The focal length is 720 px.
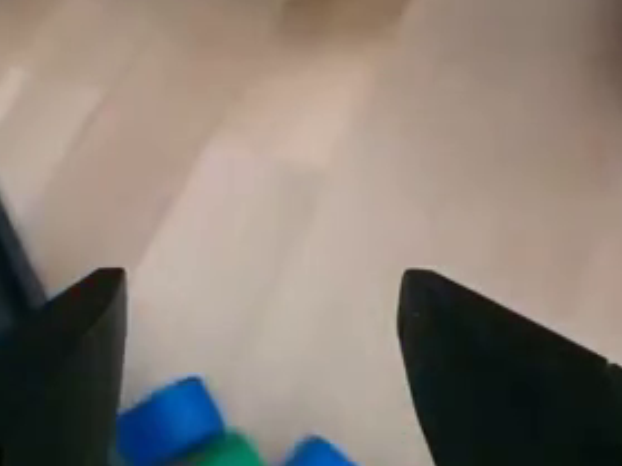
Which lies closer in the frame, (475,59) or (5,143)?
(5,143)

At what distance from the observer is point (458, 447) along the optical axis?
0.303 feet

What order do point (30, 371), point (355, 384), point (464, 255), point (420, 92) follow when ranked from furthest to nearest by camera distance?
point (420, 92) → point (464, 255) → point (355, 384) → point (30, 371)

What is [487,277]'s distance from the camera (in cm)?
26.2

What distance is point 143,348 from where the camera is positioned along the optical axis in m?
0.241

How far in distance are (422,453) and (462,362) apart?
0.512 feet

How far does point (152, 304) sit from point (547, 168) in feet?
0.502

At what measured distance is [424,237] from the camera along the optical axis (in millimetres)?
266

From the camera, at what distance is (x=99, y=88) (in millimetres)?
282

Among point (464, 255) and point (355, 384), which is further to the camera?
point (464, 255)

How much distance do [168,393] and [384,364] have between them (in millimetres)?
72

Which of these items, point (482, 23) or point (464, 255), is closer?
point (464, 255)

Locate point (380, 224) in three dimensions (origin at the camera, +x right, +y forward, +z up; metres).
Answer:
(0.024, 0.268, 0.004)

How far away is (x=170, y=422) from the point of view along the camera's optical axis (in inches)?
8.44

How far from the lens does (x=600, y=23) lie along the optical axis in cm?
31.3

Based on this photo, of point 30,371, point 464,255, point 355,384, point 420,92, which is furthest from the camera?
point 420,92

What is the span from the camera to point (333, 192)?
0.271 m

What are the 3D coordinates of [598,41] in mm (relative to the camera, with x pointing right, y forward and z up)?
(115, 309, 79)

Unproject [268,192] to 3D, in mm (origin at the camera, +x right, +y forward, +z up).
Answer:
(-16, 269, 15)

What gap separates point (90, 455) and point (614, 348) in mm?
211

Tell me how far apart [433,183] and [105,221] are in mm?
121

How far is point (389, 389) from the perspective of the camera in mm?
243

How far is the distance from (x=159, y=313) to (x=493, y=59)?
6.62 inches
